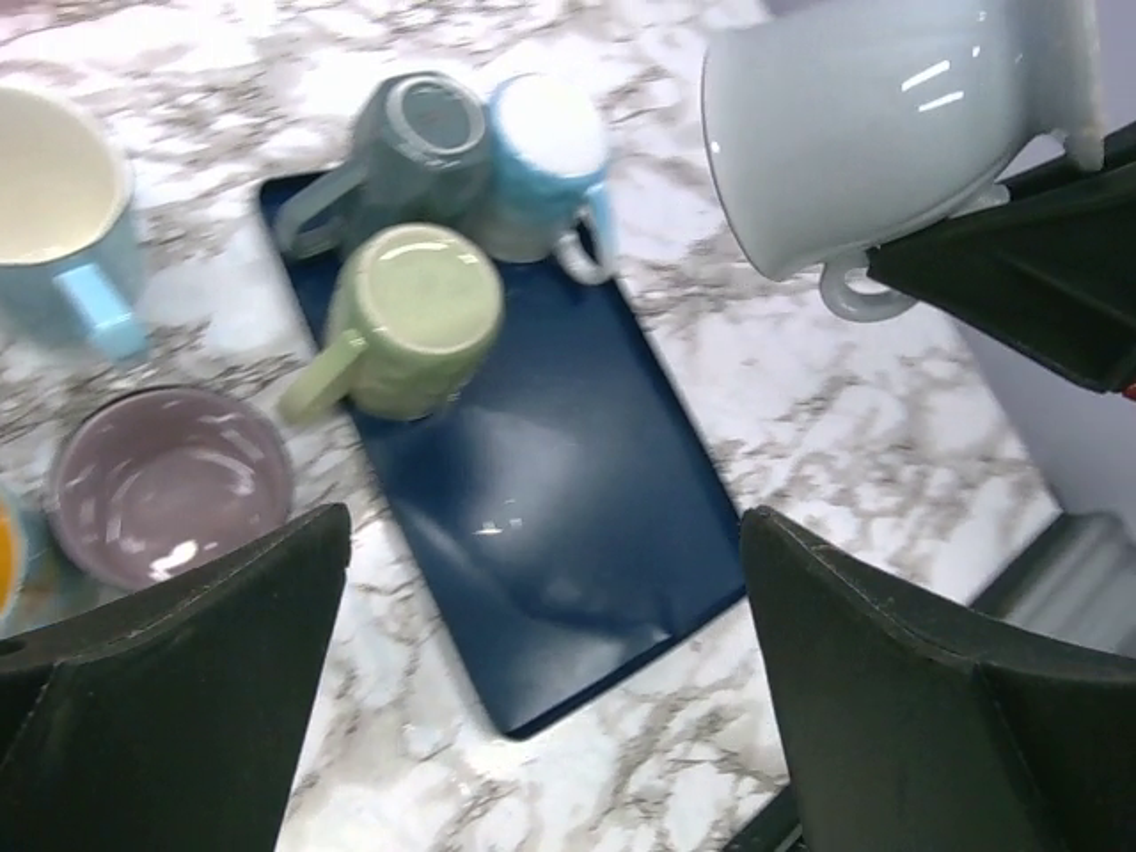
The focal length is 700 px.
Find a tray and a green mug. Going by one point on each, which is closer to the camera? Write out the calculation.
Tray: at (551, 515), depth ≈ 43.7 cm
Green mug: at (423, 320), depth ≈ 34.4 cm
Depths: 34.4 < 43.7
Closer to the camera: green mug
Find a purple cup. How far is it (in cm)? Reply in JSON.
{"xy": [169, 483], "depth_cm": 32.9}
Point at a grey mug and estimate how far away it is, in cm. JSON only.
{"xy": [418, 151], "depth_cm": 34.4}
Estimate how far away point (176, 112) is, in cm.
41.4
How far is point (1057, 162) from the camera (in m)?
0.204
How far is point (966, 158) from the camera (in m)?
0.196
